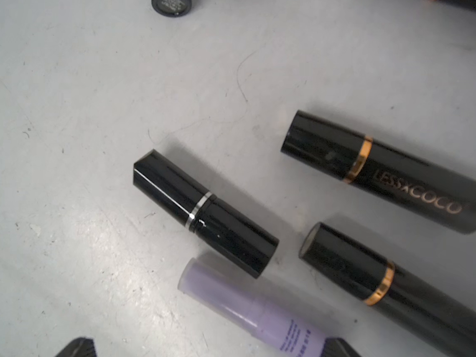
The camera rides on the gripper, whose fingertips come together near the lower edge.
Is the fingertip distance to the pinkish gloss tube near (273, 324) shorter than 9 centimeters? yes
